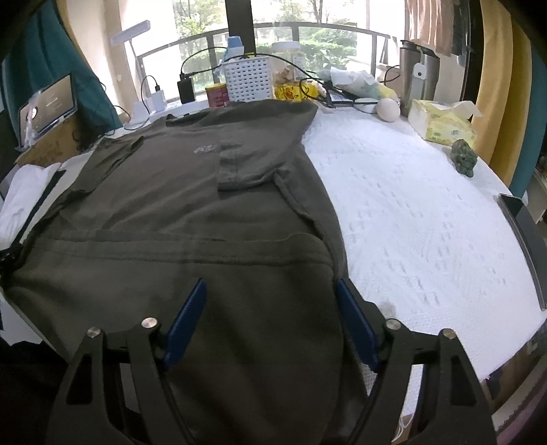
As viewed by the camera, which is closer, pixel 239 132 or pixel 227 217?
pixel 227 217

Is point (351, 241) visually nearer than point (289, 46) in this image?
Yes

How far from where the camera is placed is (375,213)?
16.1 cm

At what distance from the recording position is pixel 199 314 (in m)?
0.098

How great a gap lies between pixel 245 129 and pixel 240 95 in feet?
0.494

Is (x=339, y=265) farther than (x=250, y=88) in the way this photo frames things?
No

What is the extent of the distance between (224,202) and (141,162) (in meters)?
0.209

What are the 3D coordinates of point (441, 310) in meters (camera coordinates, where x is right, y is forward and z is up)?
(0.112, 0.097, -0.056)

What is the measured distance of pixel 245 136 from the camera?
0.275 metres

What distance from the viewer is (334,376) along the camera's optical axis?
0.083m

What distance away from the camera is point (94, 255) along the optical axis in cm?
15.2

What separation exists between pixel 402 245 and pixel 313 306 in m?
0.085

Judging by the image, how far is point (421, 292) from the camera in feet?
0.358

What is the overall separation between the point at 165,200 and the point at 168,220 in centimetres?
3.3

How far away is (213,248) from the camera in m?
0.147

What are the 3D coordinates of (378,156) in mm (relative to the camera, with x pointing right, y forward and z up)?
(128, 219, 83)

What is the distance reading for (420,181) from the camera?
0.183 m
